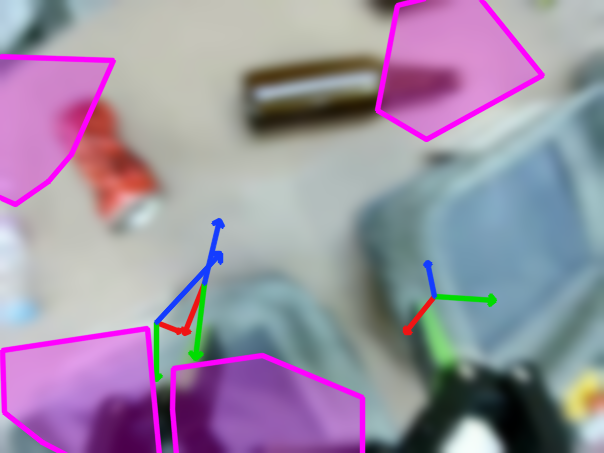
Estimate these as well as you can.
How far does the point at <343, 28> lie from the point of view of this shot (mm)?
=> About 305 mm.
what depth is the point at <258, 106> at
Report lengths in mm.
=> About 242 mm.
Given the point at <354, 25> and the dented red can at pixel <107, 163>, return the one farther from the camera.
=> The point at <354, 25>.
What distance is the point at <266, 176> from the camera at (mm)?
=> About 288 mm.
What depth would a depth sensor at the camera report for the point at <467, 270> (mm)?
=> About 293 mm.
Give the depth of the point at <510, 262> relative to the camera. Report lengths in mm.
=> About 299 mm.
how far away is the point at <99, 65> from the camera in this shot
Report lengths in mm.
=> About 282 mm.
